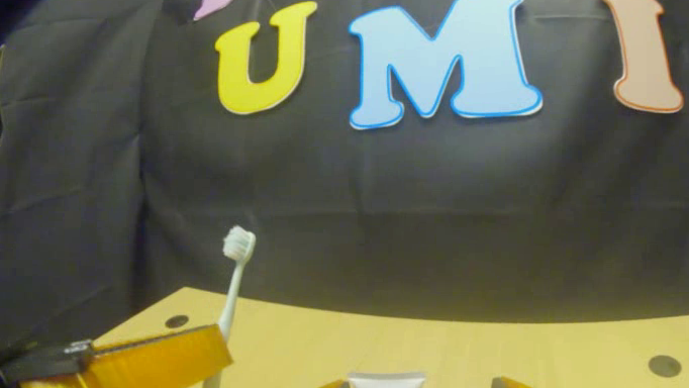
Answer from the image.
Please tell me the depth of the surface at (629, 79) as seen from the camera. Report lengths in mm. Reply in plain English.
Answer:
346 mm from the camera.
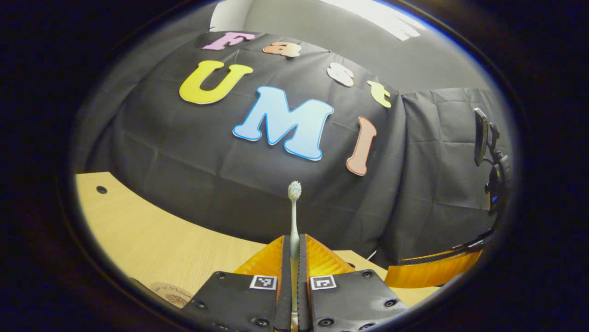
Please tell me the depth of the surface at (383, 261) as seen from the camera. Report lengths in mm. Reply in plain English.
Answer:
640 mm from the camera.
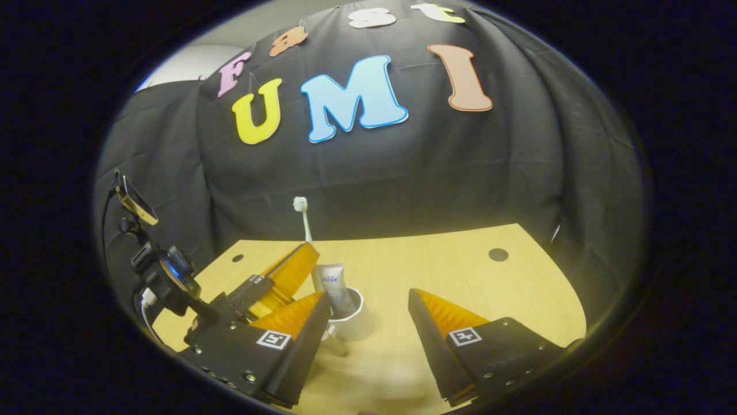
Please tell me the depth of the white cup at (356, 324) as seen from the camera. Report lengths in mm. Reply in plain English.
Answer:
214 mm from the camera.
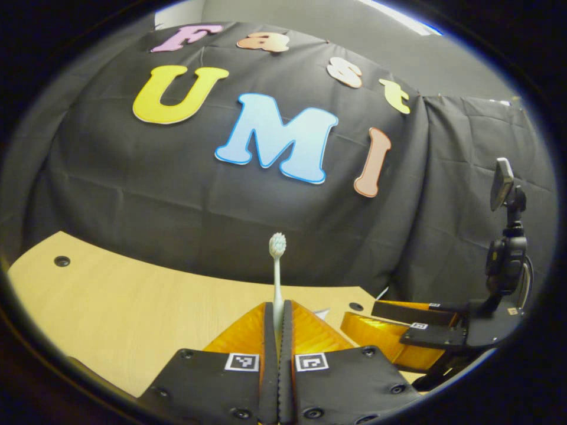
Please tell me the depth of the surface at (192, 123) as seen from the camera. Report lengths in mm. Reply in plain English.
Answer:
551 mm from the camera.
